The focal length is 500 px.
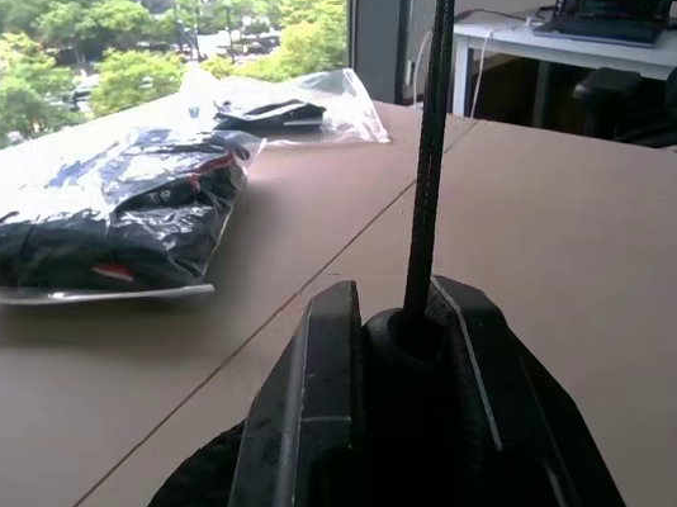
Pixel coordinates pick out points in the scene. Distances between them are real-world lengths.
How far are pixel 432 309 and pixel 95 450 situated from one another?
19.3 cm

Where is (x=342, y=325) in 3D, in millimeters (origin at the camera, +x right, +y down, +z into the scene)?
(1, 11, 77)

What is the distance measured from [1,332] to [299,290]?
0.169 m

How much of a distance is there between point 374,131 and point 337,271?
271 millimetres

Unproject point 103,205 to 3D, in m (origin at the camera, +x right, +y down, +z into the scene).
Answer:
(-0.147, -0.030, 0.312)

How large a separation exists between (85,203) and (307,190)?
181 millimetres

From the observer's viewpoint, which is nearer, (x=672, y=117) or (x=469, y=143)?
(x=469, y=143)

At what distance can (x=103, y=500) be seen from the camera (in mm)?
196

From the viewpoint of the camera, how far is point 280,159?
0.507 m

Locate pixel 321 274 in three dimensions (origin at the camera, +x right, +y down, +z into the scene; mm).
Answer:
(-11, 14, 332)

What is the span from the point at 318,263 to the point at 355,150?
0.220 metres

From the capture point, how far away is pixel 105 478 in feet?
0.668

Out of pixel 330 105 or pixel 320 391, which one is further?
pixel 330 105

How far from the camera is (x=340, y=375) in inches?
2.61

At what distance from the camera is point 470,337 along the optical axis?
0.232 feet

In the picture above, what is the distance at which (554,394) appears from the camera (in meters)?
0.065

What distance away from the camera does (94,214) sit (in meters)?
0.303

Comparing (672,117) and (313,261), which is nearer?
(313,261)

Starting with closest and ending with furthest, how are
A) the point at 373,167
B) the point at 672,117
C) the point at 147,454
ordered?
the point at 147,454 < the point at 373,167 < the point at 672,117

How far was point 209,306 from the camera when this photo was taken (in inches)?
11.92

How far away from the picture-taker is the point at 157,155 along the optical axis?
1.241ft

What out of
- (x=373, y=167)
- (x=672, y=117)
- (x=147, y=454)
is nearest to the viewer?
(x=147, y=454)

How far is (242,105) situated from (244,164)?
0.180 metres
